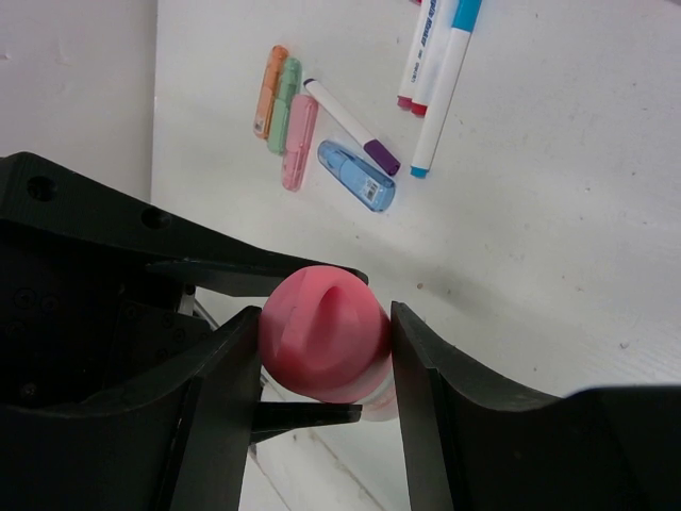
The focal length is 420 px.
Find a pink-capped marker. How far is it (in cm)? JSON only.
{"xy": [303, 105], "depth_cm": 35.9}
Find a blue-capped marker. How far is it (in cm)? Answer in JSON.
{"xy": [436, 117], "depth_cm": 27.0}
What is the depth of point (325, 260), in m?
0.38
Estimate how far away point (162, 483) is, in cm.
6.5
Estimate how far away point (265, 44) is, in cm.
40.3
